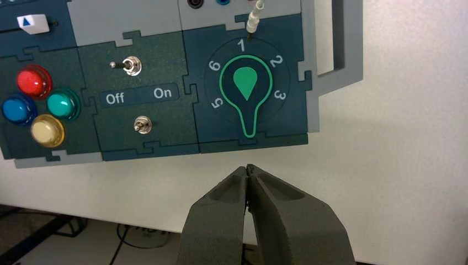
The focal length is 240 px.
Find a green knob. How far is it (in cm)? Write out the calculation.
Pixel: (246, 96)
Edge pixels: (219, 85), (264, 101)
Size in the image = sqrt((264 - 219)**2 + (101 - 85)**2) = 48 px
Real size ~ 3.8 cm
Depth = focal length * real size / size in the image = 240 * 3.8 / 48 = 19.0 cm
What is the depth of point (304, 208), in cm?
8.1
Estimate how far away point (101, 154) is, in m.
0.23
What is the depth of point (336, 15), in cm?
19.4
